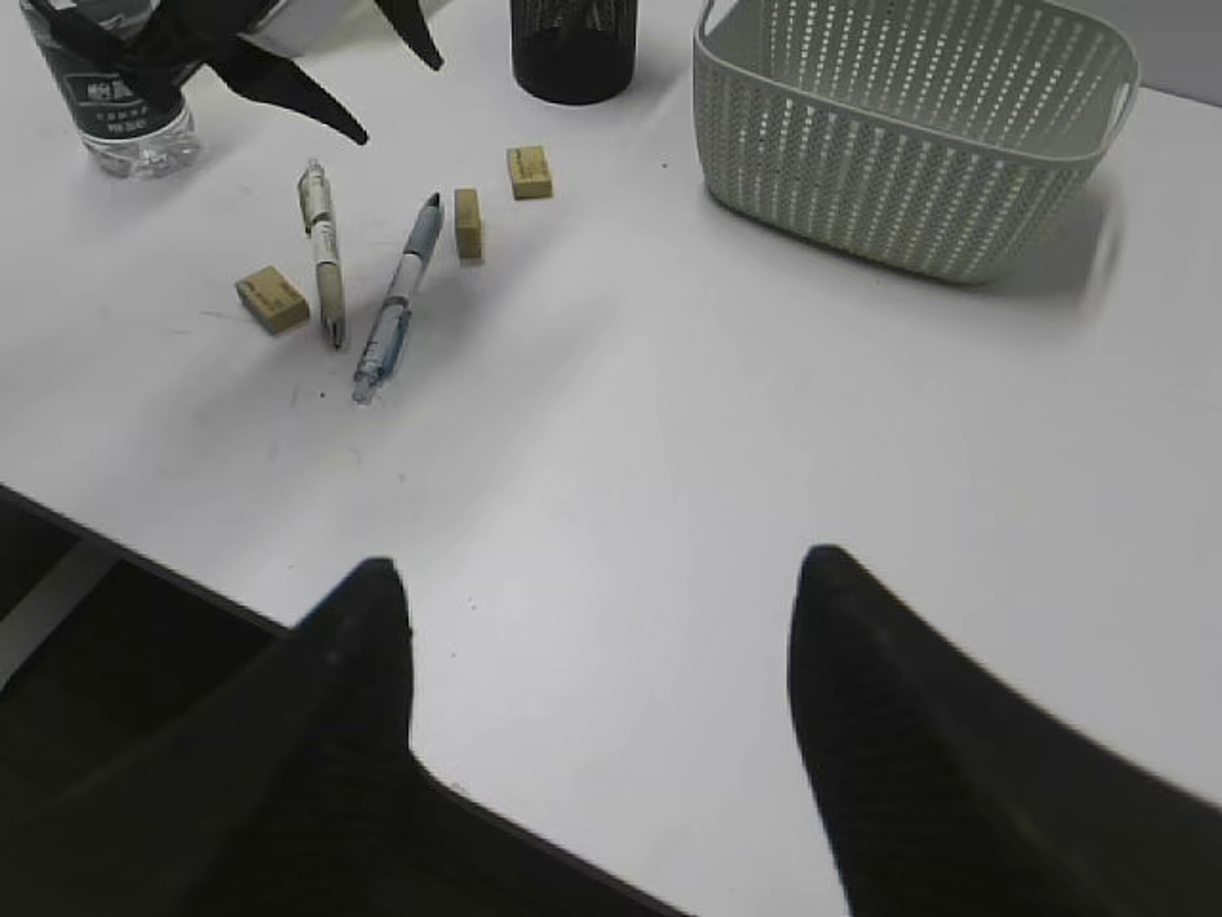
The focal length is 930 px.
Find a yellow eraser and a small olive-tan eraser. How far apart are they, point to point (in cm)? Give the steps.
Yellow eraser: at (527, 161), depth: about 52.5 cm
Small olive-tan eraser: at (468, 224), depth: about 47.6 cm
Difference across the image: about 5.2 cm
Depth difference = 52.5 - 47.6 = 4.9 cm
Straight-line distance = sqrt(difference across the image^2 + depth difference^2) = sqrt(5.2^2 + 4.9^2) = 7.1 cm
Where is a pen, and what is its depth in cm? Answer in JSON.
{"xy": [384, 348], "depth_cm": 44.1}
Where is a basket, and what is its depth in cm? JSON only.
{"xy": [913, 134], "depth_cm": 42.2}
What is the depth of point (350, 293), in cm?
47.2
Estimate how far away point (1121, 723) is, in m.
0.344
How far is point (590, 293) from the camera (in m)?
0.477
